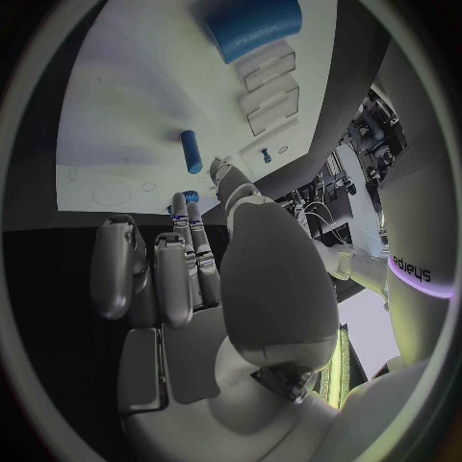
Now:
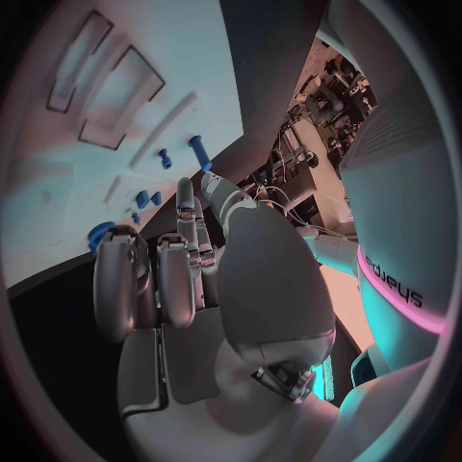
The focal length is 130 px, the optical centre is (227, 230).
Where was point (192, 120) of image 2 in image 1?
[288, 135]
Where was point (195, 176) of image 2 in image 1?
[265, 178]
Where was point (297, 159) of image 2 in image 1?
[337, 184]
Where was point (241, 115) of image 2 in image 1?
[311, 138]
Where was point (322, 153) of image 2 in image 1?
[361, 182]
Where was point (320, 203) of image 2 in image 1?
[354, 234]
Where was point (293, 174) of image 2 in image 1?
[331, 198]
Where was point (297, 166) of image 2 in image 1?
[336, 190]
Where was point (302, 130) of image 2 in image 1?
[343, 155]
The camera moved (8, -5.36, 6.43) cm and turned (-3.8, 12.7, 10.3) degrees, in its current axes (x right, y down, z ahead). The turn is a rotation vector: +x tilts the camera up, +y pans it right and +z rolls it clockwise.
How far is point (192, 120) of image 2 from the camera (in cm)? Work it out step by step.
Same point in image 1: (288, 135)
Lens distortion: too large to triangulate
Estimated depth: about 13.3 cm
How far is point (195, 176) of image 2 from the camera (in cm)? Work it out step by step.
Same point in image 1: (265, 178)
Lens distortion: too large to triangulate
Estimated depth: about 29.9 cm
